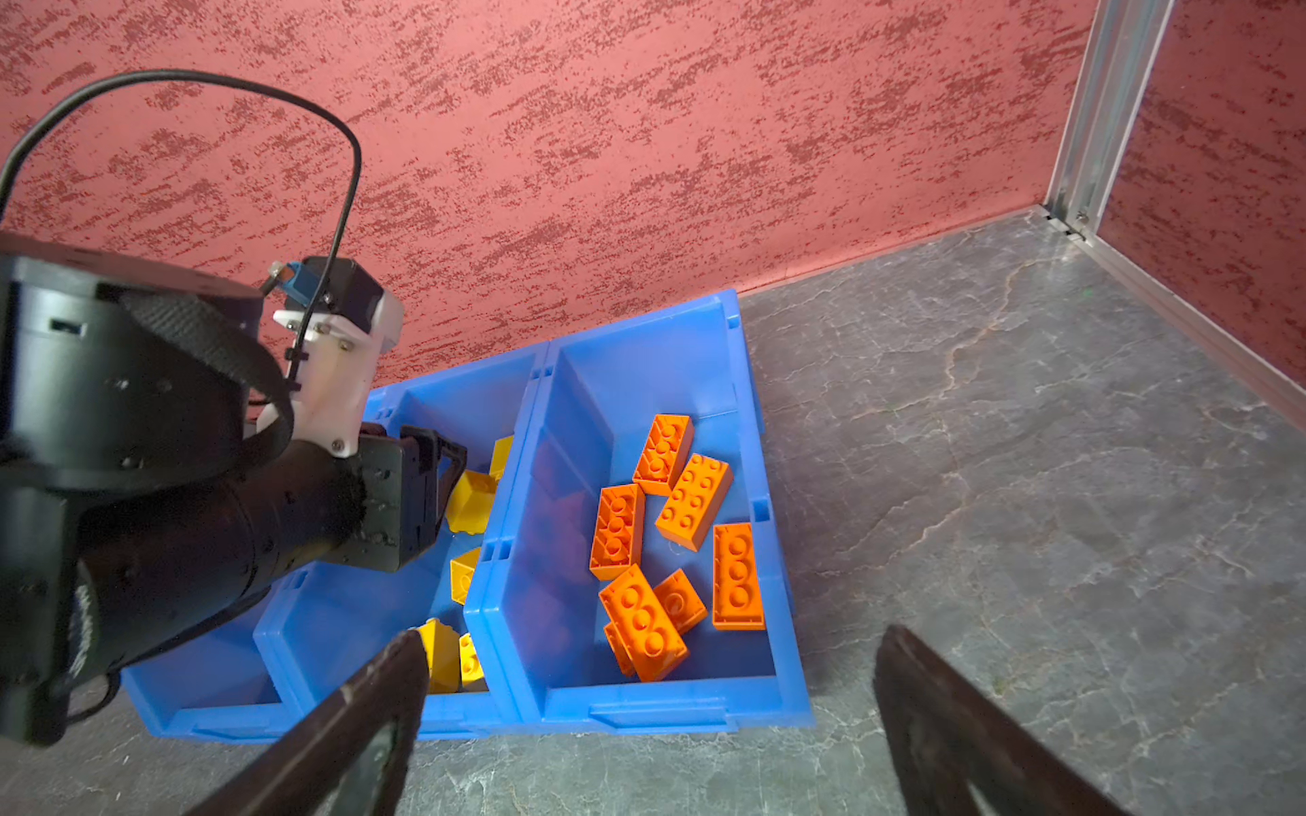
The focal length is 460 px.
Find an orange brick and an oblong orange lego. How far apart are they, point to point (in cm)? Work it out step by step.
Orange brick: pixel (655, 647), depth ≈ 28.0 cm
Oblong orange lego: pixel (668, 443), depth ≈ 38.3 cm
Difference across the image ≈ 10.8 cm
Depth difference = 38.3 - 28.0 = 10.3 cm
Straight-line distance = sqrt(difference across the image^2 + depth difference^2) = sqrt(10.8^2 + 10.3^2) = 14.9 cm
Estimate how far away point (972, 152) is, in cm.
44.2
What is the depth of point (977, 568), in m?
0.271
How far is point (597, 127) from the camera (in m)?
0.422
